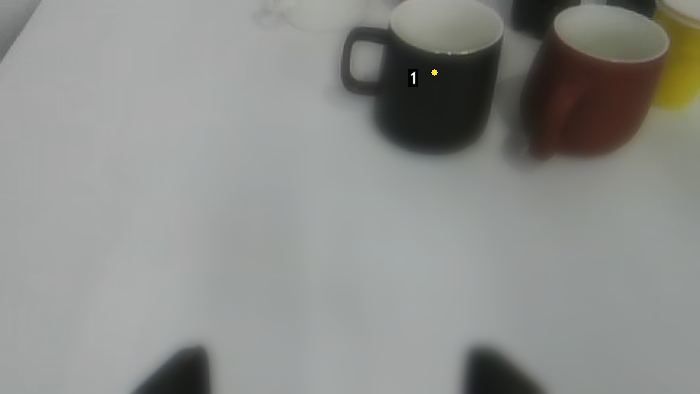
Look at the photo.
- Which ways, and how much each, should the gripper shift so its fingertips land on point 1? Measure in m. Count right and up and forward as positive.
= (+0.073, +0.032, +0.312)
